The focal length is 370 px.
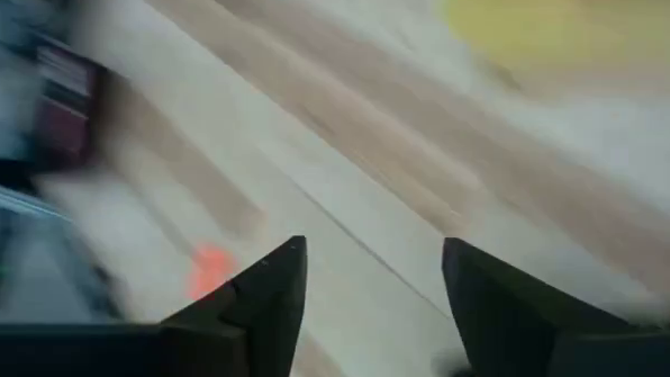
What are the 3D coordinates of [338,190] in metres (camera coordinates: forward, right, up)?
(0.283, 0.003, -0.002)

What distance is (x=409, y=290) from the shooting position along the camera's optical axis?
0.253 metres

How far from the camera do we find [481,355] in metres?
0.082

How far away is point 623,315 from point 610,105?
11.4cm

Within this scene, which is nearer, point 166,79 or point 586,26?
point 586,26

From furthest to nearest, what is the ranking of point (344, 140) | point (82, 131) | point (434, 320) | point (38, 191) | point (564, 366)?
point (38, 191) > point (82, 131) > point (344, 140) > point (434, 320) > point (564, 366)

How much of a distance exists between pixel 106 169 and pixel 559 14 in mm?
490

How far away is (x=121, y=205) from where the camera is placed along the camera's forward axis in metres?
0.437

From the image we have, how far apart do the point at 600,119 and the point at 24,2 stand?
25.65 inches

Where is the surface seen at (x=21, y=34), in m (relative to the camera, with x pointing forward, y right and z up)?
(0.455, -0.387, 0.190)

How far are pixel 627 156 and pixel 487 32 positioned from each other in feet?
0.355

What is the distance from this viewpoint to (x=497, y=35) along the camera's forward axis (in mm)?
224

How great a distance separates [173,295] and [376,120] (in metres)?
0.284

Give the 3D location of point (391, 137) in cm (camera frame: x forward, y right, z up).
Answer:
(26.1, 4.1, 3.6)

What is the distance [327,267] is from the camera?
288 millimetres

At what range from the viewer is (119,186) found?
440mm

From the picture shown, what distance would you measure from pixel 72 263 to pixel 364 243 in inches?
17.34

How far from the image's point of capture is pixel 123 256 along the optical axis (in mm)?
435

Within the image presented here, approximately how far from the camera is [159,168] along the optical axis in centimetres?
40.0

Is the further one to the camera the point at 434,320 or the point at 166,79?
the point at 166,79

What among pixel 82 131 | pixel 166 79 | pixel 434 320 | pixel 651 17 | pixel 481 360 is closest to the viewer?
pixel 481 360

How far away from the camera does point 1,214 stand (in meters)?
0.585

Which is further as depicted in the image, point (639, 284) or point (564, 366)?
point (639, 284)
